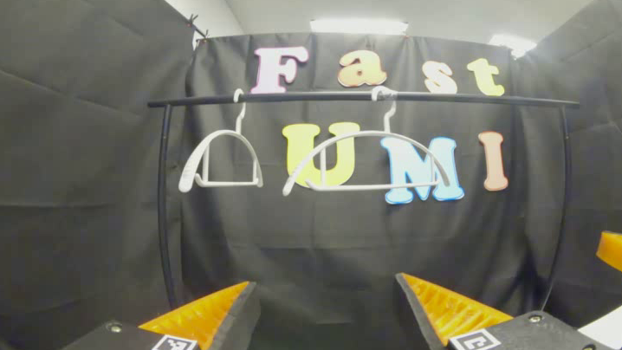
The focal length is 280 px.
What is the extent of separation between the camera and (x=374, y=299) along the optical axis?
0.879m

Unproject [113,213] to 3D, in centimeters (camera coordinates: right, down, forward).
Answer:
(-69.4, 17.8, 79.5)

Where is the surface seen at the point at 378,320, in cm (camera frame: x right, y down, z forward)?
(23.4, 60.7, 85.4)

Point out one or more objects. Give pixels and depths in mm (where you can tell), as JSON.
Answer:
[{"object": "black rail", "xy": [455, 98], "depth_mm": 451}, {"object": "white sheet", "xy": [618, 326]}]

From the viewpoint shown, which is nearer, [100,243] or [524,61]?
[100,243]

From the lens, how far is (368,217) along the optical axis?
0.964 meters

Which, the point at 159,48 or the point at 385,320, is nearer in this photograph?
the point at 385,320

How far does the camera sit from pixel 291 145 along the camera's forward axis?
1118 millimetres

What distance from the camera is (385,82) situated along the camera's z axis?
3.867 feet

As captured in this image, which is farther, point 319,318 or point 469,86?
point 469,86

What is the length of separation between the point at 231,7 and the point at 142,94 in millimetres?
2441

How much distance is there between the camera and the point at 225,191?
1.051m

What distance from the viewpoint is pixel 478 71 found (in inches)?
42.14

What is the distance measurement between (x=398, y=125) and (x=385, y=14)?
230.5 centimetres

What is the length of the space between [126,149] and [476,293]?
1.495m

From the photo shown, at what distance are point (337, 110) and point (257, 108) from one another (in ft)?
1.145

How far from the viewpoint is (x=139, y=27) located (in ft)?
3.026

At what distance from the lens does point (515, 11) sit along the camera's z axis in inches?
68.61
